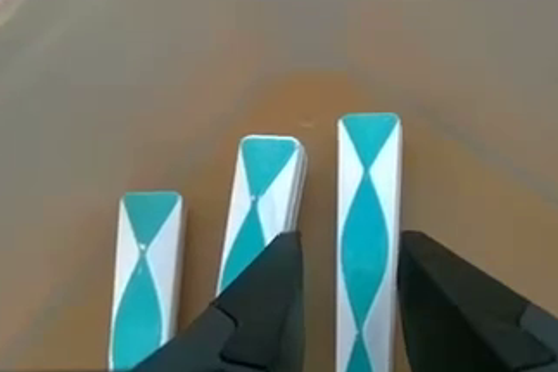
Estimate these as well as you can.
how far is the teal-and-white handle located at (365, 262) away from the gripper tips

It's 0.7cm.

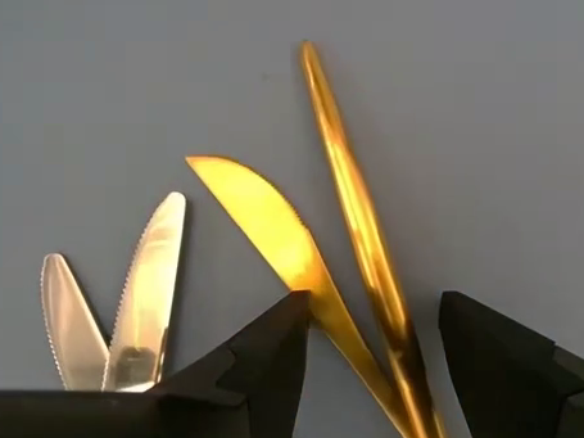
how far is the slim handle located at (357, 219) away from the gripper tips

It's 2.4cm.

